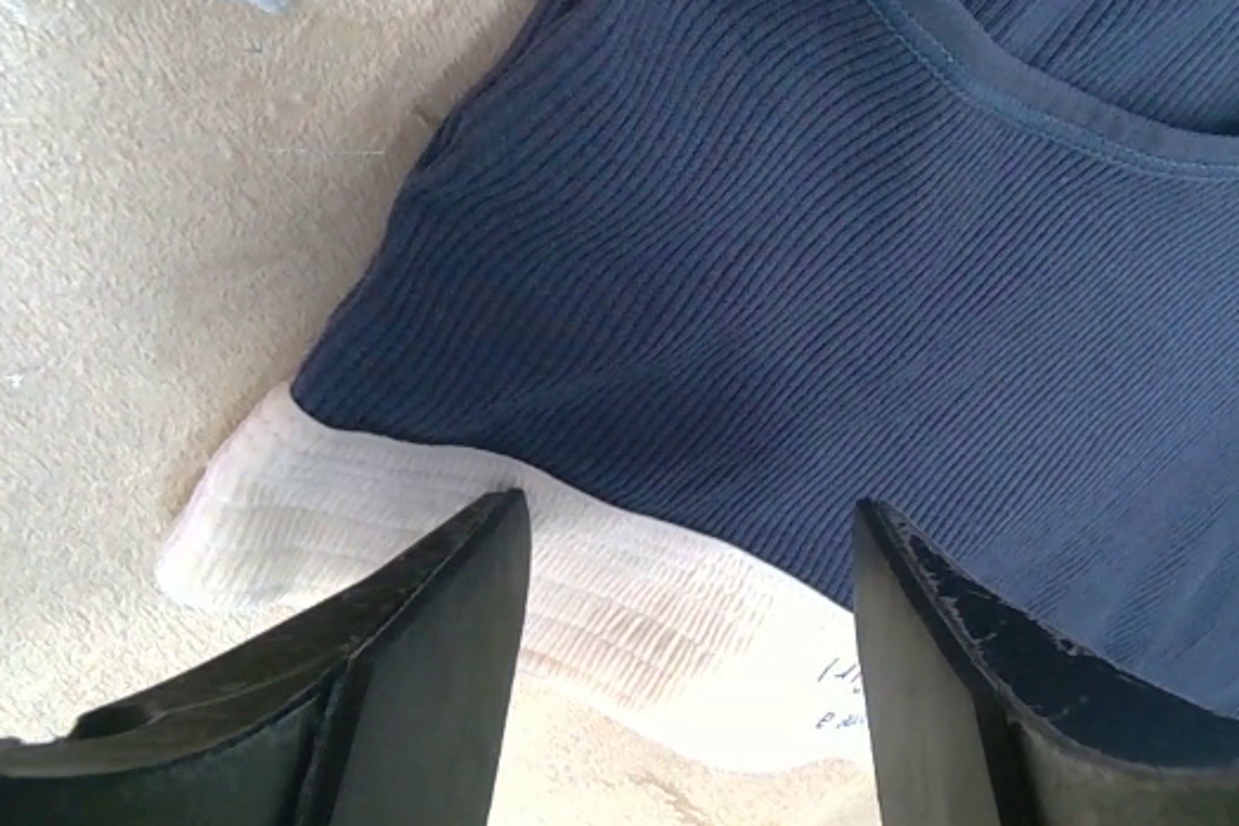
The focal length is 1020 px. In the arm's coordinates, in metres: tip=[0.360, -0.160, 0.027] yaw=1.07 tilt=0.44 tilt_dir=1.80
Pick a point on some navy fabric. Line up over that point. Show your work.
Navy fabric: pixel (1062, 178)
Going straight down, the gripper lands at: (664, 460)
Error right in the image ~ 0.064 m
Error up in the image ~ 0.040 m
Image right, in the arm's axes = (cos(yaw), sin(yaw)) = (cos(1.07), sin(1.07)) = (0.480, 0.877)
Image up, in the arm's axes = (-sin(yaw), cos(yaw)) = (-0.877, 0.480)
Move = error right * image right + error up * image up = 0.064 * (0.480, 0.877) + 0.040 * (-0.877, 0.480) = (-0.004, 0.075) m
Goal = tip + move = (0.360, -0.160) + (-0.004, 0.075) = (0.356, -0.085) m
Length of the move = sqrt((-0.004)**2 + 0.075**2) = 0.075 m
Lined up already (within 0.02 m)? 0.075 >= 0.02, so no
